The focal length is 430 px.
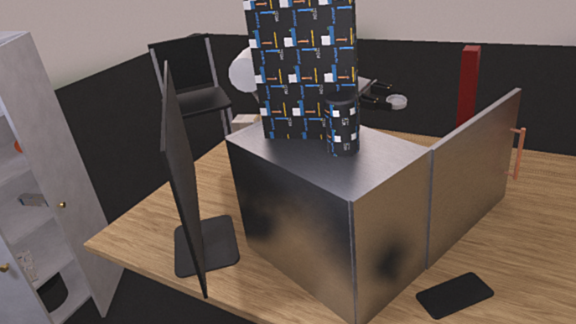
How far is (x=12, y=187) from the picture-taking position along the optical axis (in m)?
2.026

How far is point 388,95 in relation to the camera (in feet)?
4.026

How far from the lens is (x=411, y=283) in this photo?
3.273 ft

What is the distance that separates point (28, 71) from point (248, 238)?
1.135 m

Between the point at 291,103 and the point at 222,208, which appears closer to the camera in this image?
the point at 291,103

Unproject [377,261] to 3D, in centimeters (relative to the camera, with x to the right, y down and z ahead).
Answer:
(17.9, 19.8, 86.1)

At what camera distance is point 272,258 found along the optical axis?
3.563 feet

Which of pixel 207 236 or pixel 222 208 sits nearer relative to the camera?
pixel 207 236

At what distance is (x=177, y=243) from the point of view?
47.45 inches

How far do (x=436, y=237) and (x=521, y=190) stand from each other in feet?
1.387

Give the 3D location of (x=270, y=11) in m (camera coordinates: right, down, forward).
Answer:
(-0.034, -0.292, 0.833)

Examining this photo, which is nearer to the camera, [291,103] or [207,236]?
[291,103]

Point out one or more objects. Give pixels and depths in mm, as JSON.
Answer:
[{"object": "can", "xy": [342, 123], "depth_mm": 829}, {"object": "box", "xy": [301, 57], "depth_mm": 866}, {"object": "cap", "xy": [396, 101], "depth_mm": 1196}, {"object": "monitor", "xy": [212, 227], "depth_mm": 1249}]

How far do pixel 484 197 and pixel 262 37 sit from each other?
708 mm

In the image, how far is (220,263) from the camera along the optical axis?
1.117 meters

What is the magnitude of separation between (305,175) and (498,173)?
60.3cm

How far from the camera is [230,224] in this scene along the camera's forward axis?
49.31 inches

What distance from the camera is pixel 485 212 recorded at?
3.803 ft
